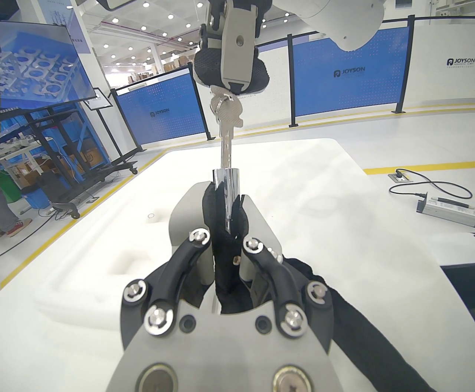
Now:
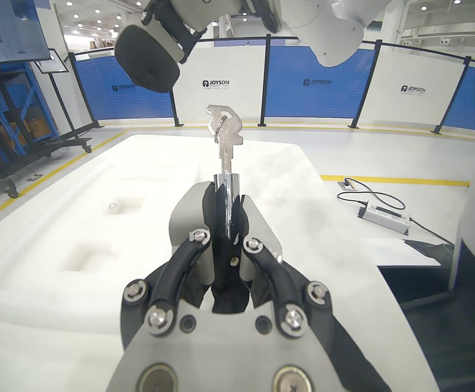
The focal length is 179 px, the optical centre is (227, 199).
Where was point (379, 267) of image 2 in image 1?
[443, 267]
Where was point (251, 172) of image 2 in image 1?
[282, 172]
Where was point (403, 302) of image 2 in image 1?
[472, 307]
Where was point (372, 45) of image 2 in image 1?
[405, 22]
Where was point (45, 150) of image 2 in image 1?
[100, 175]
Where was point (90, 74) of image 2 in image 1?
[130, 105]
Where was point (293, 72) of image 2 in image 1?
[320, 66]
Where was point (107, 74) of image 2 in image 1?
[145, 103]
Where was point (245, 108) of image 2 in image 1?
[274, 112]
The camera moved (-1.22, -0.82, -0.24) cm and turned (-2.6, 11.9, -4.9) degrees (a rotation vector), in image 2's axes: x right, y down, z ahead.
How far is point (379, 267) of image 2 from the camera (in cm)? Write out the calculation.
Same point in image 1: (443, 267)
Lens distortion: too large to triangulate
Depth by eye ≈ 47.7 cm
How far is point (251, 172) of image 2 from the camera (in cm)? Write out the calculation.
Same point in image 1: (282, 172)
Lens distortion: small
With the camera's turn undone = (282, 172) rotated by (2.6, -11.9, 4.9) degrees = (246, 168)
Parallax in x = 246 - 251 = -5 px, too small to triangulate
Depth by eye ≈ 43.7 cm
